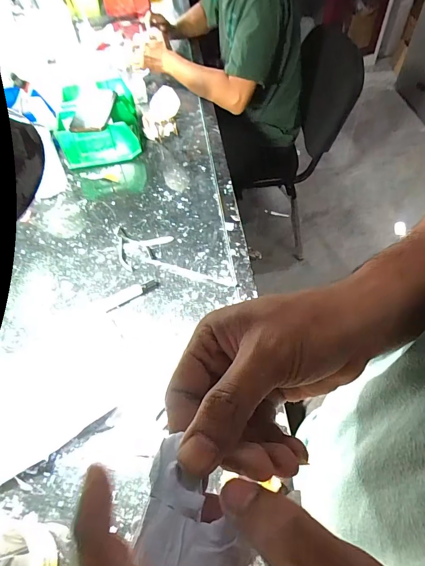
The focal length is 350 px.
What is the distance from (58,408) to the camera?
47.8cm

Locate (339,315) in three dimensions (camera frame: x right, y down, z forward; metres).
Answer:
(0.066, 0.017, 0.184)

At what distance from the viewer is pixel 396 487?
19.0 cm

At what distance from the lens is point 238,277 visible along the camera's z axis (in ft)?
1.934

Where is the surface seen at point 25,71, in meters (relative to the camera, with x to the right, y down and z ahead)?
(-0.605, -0.685, 1.134)

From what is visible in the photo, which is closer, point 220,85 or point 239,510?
point 239,510

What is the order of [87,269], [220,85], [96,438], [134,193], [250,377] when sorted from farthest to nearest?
[220,85] → [134,193] → [87,269] → [96,438] → [250,377]

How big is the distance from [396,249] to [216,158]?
0.614 m

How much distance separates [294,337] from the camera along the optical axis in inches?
6.79

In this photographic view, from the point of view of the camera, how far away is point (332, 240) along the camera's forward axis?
156.4 centimetres

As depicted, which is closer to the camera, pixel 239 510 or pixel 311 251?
pixel 239 510

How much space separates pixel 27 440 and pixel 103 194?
0.476m

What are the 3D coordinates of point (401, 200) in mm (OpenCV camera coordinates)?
(890, -389, 1650)

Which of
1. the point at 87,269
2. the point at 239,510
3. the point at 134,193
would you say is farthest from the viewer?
the point at 134,193

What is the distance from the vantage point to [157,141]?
2.715 ft

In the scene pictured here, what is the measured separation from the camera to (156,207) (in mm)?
699

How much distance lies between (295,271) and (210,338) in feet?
4.223

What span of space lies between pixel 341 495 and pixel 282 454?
94mm

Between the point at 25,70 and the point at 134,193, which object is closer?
the point at 134,193

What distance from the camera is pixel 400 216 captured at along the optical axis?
162.1 cm

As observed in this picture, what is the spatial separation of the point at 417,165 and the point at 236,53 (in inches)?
52.51

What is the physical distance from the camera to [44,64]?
1107 mm

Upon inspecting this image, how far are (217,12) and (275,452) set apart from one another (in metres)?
1.278
